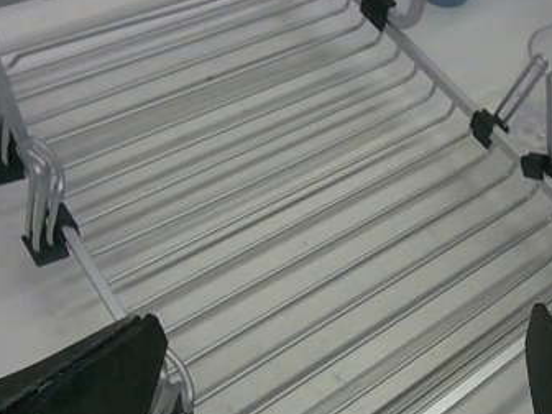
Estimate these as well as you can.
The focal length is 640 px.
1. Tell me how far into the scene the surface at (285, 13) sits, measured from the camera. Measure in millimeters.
About 634 millimeters.
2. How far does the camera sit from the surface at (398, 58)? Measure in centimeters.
About 60.9 centimeters.
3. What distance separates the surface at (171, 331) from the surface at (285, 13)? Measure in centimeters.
About 34.2 centimeters.
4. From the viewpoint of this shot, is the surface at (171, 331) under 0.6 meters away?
Yes.
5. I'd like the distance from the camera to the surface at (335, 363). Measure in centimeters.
About 43.0 centimeters.
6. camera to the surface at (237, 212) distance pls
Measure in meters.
About 0.500 meters.
